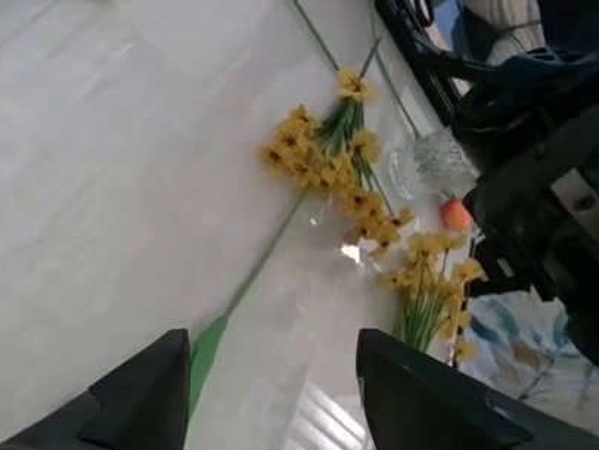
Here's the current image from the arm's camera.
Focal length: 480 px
Give me the depth of the stem @ [273, 244]. Answer in cm. Reply in plain English.
Answer:
In camera coordinates, the stem @ [273, 244] has a depth of 40.0 centimeters.
